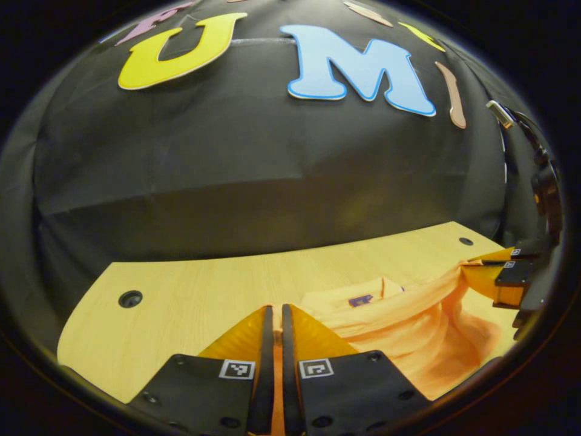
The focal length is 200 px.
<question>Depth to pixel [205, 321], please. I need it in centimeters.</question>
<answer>approx. 23.8 cm</answer>
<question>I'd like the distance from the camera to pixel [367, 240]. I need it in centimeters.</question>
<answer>approx. 48.3 cm</answer>
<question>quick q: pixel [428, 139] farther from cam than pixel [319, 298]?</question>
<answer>yes</answer>
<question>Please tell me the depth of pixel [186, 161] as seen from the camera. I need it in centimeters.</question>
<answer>approx. 31.9 cm</answer>
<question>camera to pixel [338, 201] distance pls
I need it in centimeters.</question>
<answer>approx. 41.5 cm</answer>
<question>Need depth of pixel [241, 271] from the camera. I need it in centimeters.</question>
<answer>approx. 37.3 cm</answer>
